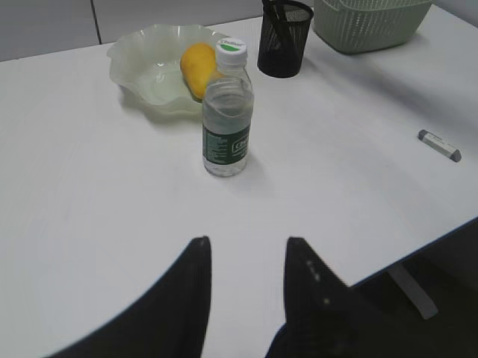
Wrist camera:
Teleop here, how wide is the bottle at (228, 101) so I can set the jaws?
Answer:
about 53 millimetres
